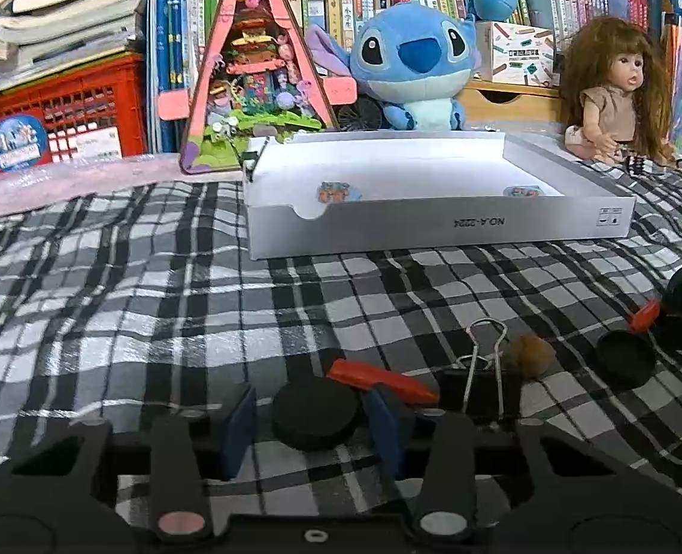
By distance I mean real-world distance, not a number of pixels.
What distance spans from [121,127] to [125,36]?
0.12 metres

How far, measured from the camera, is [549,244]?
0.29 m

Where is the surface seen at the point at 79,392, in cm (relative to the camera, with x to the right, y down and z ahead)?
(-10.9, 4.9, 16.1)

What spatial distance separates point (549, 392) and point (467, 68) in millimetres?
421

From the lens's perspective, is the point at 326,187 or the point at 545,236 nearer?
the point at 545,236

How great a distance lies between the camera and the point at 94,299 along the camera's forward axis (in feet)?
0.74

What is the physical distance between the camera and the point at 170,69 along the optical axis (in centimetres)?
50.0

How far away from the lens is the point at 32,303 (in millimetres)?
221

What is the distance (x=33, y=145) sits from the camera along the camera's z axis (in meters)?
0.47

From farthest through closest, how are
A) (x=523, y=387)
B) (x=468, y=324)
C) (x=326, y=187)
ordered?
(x=326, y=187) > (x=468, y=324) > (x=523, y=387)

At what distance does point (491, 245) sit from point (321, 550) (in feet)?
0.87

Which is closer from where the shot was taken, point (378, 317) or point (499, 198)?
point (378, 317)

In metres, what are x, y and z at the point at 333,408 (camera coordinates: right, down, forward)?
(-0.002, 0.047, 0.156)

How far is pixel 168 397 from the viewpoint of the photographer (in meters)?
0.17

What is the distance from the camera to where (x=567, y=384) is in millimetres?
176

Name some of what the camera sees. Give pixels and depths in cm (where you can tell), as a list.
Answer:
- white shallow box [438, 219]: 27.4 cm
- red marker [381, 377]
- black round cap [315, 415]: 15.3 cm
- brown nut [530, 357]: 17.5 cm
- black binder clip [482, 382]: 16.7 cm
- pink triangular model house [252, 70]: 44.2 cm

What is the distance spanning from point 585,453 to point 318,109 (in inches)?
17.84

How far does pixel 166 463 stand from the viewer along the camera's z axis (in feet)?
0.24
